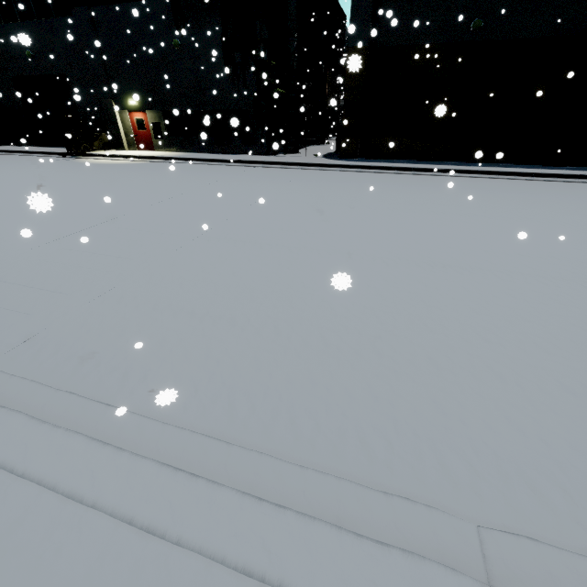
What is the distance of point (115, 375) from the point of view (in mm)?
3209

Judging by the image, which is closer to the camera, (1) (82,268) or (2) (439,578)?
(2) (439,578)

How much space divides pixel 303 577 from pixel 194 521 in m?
0.71

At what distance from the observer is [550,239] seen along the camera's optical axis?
21.9 ft

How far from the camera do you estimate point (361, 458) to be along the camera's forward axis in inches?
95.9

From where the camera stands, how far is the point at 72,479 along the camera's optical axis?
2.02 metres

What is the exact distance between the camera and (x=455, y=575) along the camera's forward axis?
160cm

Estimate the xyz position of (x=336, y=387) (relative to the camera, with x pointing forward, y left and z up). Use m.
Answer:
(3.07, -0.45, -0.98)

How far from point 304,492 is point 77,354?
3.06 metres

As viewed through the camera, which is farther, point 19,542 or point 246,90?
point 246,90

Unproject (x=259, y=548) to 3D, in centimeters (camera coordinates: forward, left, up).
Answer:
(170, 20, -147)

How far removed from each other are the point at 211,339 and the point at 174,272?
2.15 metres

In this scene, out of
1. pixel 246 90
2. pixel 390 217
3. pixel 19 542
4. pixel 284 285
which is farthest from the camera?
pixel 246 90

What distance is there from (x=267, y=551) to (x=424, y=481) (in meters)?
1.31

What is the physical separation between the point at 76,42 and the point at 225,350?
2526cm

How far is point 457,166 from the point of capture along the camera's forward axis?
46.8 ft

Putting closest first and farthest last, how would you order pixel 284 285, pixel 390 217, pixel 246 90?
pixel 284 285
pixel 390 217
pixel 246 90

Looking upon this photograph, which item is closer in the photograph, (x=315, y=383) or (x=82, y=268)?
(x=315, y=383)

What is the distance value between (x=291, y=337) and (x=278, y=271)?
74.5 inches

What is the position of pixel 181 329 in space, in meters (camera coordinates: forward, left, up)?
(3.89, 1.49, -0.48)

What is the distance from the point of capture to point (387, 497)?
6.97 feet

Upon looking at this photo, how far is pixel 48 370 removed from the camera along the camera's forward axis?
3285 mm

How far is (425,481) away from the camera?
229 cm
